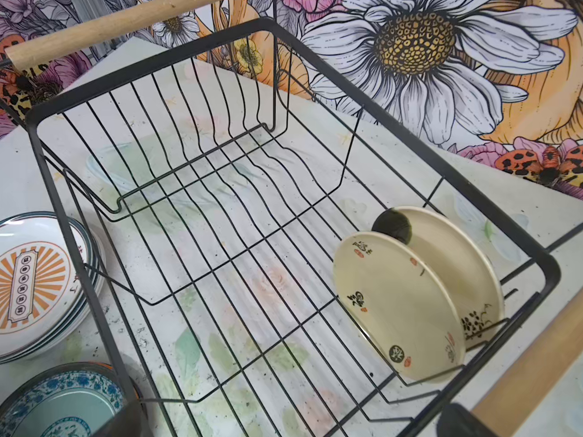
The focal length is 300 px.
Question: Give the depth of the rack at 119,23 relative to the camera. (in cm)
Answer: Approx. 33.6 cm.

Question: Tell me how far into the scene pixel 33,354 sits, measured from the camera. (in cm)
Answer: Approx. 31.7 cm.

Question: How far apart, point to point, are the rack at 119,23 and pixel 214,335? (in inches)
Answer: Approx. 13.2 in.

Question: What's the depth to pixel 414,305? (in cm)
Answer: Approx. 27.5 cm.

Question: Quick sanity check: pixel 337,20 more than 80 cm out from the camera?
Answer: No.

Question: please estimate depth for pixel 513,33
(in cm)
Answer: Approx. 38.0 cm.

